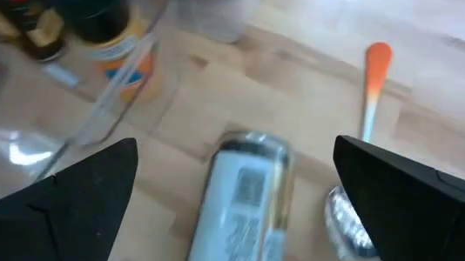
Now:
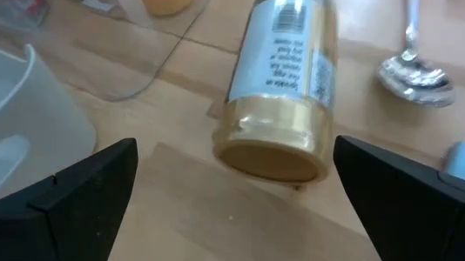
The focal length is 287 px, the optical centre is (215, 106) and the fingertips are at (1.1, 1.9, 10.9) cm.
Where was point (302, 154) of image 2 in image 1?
out of view
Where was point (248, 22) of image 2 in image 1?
[210, 174]
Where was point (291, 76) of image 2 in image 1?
out of view
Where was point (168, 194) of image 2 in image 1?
out of view
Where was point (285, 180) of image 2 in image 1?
out of view
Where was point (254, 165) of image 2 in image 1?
out of view
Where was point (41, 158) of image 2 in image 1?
out of view
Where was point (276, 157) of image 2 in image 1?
out of view
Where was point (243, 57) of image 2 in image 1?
[202, 225]
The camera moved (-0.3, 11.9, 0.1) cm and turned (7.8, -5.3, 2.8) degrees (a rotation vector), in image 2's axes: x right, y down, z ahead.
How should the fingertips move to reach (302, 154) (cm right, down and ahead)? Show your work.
In image 1: out of view, so can't triangulate
Depth by eye ~ 12.6 cm
Right of the camera = (x - centre x) * depth / focal length = (302 - 215) * 12.6 / 287 = 3.8 cm
Down from the camera = (y - centre y) * depth / focal length = (154 - 106) * 12.6 / 287 = 2.1 cm
Offset = (right, down, depth) - fingertips = (3.8, 2.1, 12.6) - (1.1, 1.9, 10.9) = (2.7, 0.2, 1.7) cm
Between the fingers? maybe
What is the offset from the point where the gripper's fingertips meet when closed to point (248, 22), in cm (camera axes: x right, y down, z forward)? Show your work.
In image 1: (210, 174)
Lens distortion: small
With the camera's turn undone = (210, 174) rotated by (-7.8, 5.3, -2.8) degrees = (241, 217)
Shift in y = 217 - 22 = 195 px
Pixels from centre = 217 - 106 = 111 px
Depth = (focal length * move down - pixels from centre * move ahead) / shift = (287 * 11.9 - 111 * 0.1) / 195 = (3415.3 - 11.1) / 195 = 3404.2 / 195 = 17.5 cm
Right of the camera = (x - centre x) * depth / focal length = (248 - 215) * 17.5 / 287 = 2.0 cm
Down from the camera = (y - centre y) * depth / focal length = (22 - 106) * 17.5 / 287 = -5.1 cm
Offset = (right, down, depth) - fingertips = (2.0, -5.1, 17.5) - (1.1, 1.9, 10.9) = (0.9, -7.0, 6.6) cm
Between the fingers? no
